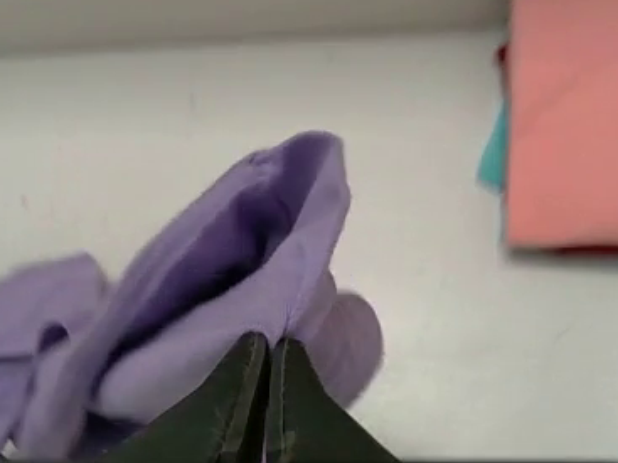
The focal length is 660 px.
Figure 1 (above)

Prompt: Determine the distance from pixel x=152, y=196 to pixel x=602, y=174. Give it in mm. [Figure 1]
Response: 359

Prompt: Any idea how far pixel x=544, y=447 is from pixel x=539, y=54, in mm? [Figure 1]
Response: 290

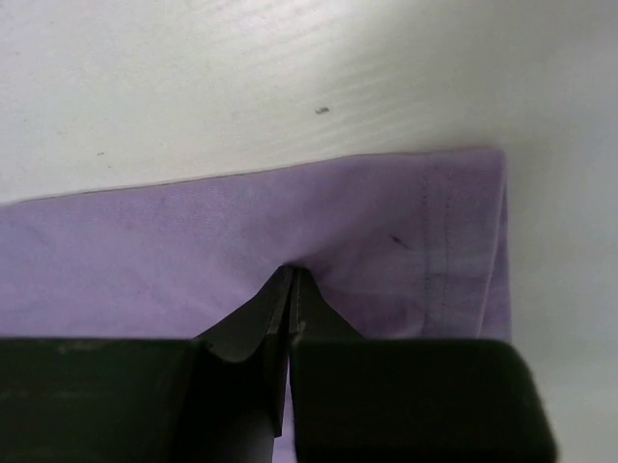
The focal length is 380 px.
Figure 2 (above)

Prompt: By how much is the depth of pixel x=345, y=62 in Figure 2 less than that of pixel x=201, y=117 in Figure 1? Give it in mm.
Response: 505

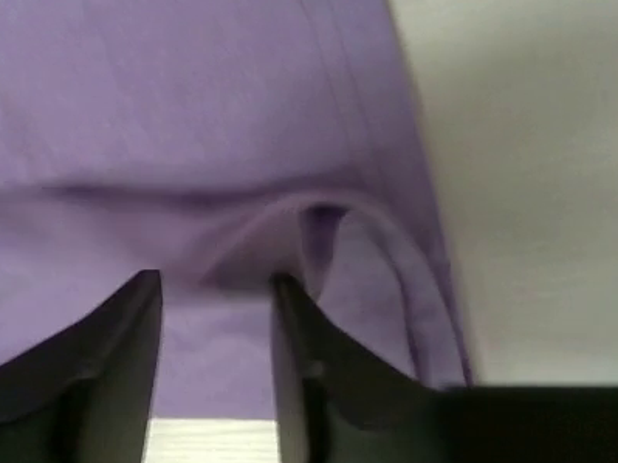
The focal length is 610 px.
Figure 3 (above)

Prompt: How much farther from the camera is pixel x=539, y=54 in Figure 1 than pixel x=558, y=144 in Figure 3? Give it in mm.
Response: 348

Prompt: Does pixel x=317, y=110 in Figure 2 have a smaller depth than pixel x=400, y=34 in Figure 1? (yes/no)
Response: yes

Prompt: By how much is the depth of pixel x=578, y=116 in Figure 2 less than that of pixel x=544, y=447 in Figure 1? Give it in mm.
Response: 331

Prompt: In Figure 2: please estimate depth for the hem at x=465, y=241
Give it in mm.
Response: 125

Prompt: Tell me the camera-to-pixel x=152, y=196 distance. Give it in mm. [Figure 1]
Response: 578

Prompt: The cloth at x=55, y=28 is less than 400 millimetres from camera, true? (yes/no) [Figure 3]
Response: yes

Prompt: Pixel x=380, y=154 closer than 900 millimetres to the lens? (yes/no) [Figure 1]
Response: yes

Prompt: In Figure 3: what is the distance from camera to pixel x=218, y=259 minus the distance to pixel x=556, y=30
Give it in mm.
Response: 50

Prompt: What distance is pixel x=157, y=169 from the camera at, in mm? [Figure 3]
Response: 197

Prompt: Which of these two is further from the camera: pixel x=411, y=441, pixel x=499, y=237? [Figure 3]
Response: pixel x=499, y=237

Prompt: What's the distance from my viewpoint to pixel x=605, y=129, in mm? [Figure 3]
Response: 162

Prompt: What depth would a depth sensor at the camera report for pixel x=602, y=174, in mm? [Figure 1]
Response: 467

